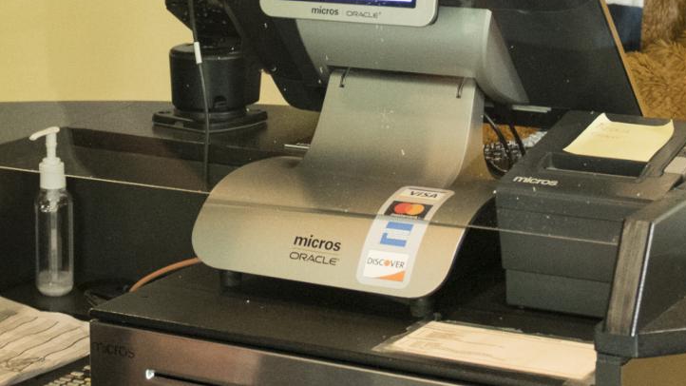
Taking depth into account, what's the distance between the spot at pixel (534, 22) and the yellow sticky note at (620, 140)? Report lengths in metres. Number only. Answer: 0.12
From the camera, how far is the receipt printer at (599, 202)? Report lengths in metres. Number only. Answer: 1.41
please estimate depth for the screen stand at (360, 192)
Report lengths in metres. Number only. Answer: 1.54
Find the distance between the yellow sticky note at (620, 140) and the camera. Report lengths in metres. Number only. Answer: 1.48
Determine the distance from the screen stand at (360, 192) to the receipt printer at (599, 202). Report lengths in metres. Number only. Answer: 0.23
Estimate the camera's range to the spot at pixel (485, 85). Report lengths in metres. Number only. Answer: 1.55
